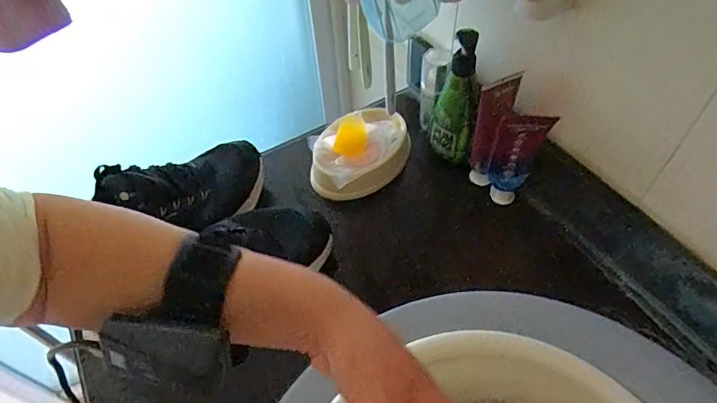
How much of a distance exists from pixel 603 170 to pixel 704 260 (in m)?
0.118

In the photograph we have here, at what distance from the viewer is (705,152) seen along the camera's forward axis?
1.291 ft

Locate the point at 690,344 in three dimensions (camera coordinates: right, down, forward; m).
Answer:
(0.328, 0.142, 0.464)

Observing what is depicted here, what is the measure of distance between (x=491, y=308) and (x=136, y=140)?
130.4 cm

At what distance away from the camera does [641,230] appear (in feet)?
1.562

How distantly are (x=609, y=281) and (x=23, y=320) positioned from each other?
20.95 inches

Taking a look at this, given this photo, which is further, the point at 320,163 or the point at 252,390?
the point at 320,163

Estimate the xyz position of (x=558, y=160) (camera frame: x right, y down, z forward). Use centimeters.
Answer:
(22.1, -4.6, 51.8)

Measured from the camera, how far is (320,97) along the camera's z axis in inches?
45.50

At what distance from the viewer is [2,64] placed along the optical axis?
1.253m

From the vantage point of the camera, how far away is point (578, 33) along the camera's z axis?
0.444 meters

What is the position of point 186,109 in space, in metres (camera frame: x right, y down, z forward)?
(-0.494, -0.264, 1.350)

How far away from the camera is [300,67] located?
3.558 ft

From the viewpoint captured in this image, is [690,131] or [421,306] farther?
[421,306]

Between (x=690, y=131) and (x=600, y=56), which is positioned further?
(x=600, y=56)

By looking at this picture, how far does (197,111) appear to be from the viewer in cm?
132.7

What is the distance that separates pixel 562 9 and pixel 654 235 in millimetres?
238

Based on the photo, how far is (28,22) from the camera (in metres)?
0.555

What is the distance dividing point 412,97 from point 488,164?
0.219 meters

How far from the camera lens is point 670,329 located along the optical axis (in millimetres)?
478

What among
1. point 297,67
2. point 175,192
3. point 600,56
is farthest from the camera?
point 297,67

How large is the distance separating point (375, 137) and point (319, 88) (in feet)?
1.837

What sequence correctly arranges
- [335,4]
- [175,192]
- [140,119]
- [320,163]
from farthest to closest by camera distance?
[140,119]
[335,4]
[320,163]
[175,192]
